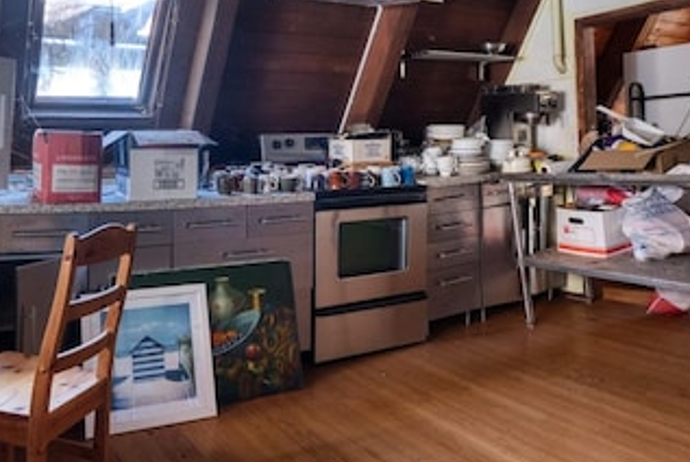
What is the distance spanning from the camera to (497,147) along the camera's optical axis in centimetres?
423

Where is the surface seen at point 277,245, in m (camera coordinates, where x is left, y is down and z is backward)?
(0.33, 0.06, -2.93)

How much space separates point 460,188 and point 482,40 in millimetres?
1467

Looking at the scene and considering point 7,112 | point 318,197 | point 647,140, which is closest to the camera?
point 7,112

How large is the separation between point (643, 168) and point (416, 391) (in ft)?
5.44

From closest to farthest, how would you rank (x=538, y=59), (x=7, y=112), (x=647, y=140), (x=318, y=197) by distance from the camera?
(x=7, y=112) < (x=318, y=197) < (x=647, y=140) < (x=538, y=59)

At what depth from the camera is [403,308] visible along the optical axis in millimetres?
3413

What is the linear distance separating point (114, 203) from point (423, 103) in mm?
2708

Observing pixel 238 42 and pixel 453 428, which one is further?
pixel 238 42

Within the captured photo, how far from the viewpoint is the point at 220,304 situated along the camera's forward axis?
2649 mm

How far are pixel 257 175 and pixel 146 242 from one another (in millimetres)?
742

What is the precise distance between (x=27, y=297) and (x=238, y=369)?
3.11 feet

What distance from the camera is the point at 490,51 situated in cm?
444

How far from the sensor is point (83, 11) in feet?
9.60

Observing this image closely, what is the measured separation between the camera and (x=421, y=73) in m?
4.30

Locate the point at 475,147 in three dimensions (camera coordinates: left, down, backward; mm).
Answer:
(-805, -556, -4031)

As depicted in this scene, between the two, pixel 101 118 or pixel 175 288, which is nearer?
pixel 175 288

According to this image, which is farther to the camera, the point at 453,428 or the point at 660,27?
the point at 660,27

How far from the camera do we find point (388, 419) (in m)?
2.62

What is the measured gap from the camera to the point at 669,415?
277cm

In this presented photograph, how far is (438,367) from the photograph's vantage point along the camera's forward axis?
3200mm

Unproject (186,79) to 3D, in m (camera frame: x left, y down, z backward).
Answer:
(0.91, -0.86, -3.30)

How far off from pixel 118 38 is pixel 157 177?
106cm
